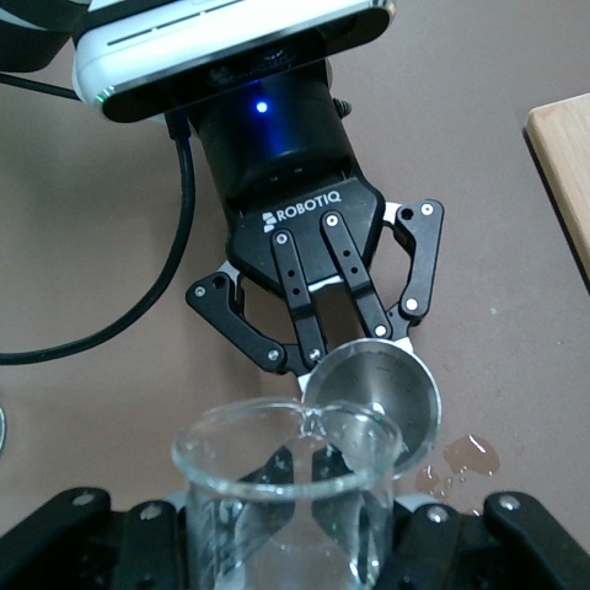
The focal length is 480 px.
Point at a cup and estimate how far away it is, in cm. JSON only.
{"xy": [290, 492], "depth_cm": 9.8}
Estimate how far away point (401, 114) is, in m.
0.358
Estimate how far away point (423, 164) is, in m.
0.344
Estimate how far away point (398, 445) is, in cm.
16.7
